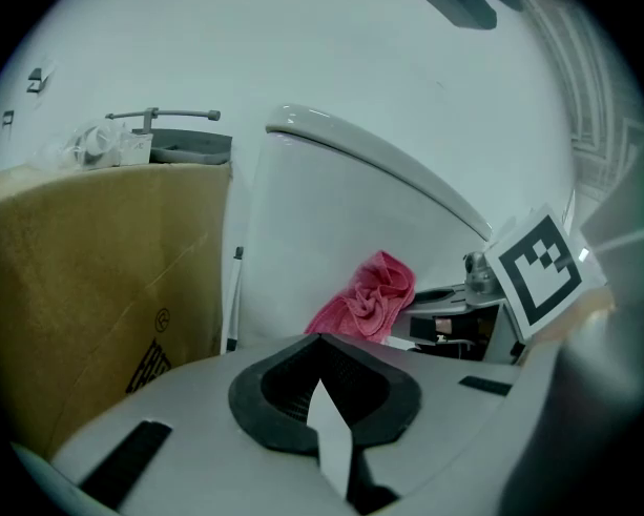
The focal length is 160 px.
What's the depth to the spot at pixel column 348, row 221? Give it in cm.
14.4 cm
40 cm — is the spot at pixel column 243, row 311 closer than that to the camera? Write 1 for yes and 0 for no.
1
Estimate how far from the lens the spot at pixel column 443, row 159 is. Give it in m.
0.318 m
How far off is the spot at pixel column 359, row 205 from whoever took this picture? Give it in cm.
13.8 cm
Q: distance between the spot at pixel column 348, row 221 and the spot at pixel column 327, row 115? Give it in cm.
9.1 cm
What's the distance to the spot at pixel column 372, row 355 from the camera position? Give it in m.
0.072 m
